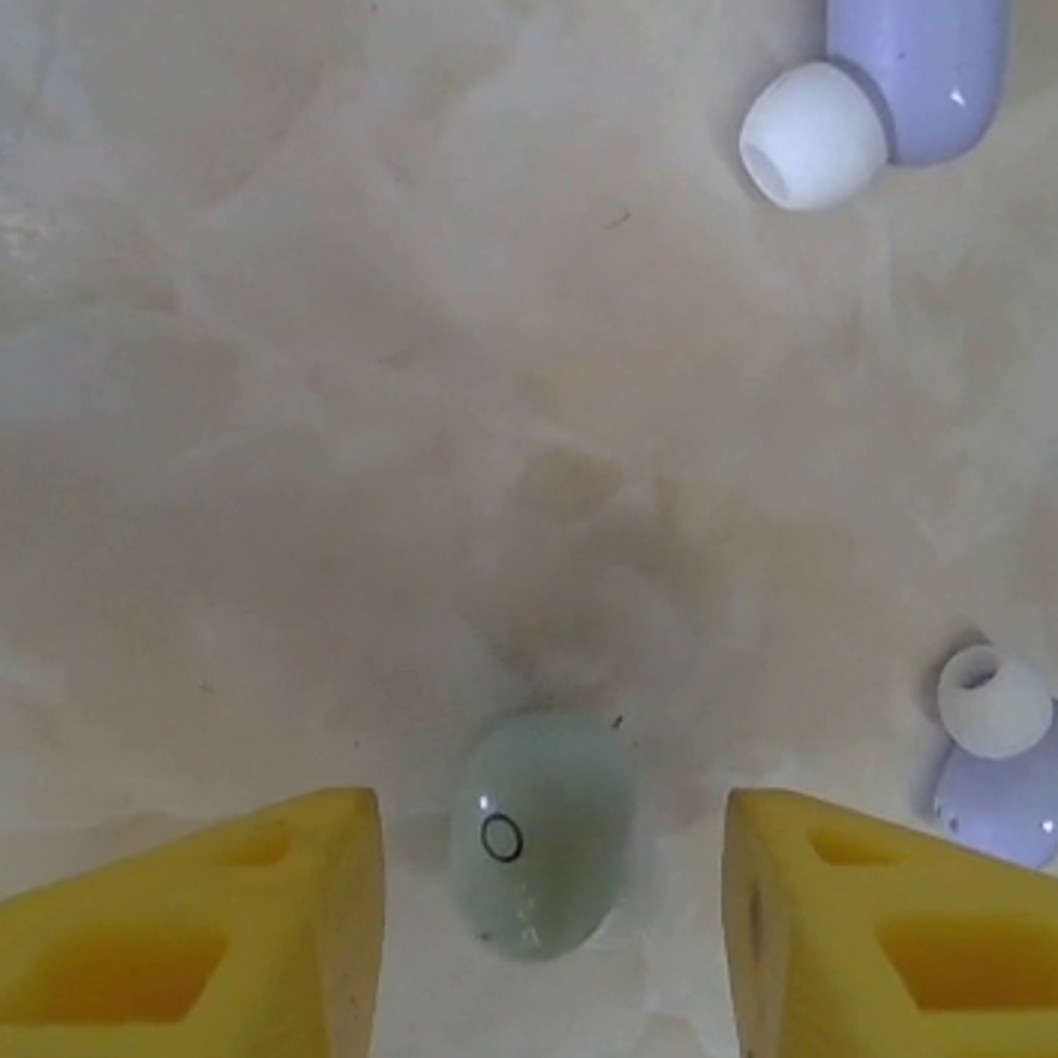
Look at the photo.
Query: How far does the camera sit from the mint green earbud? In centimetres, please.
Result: 9.8
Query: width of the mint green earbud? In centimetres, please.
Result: 1.6
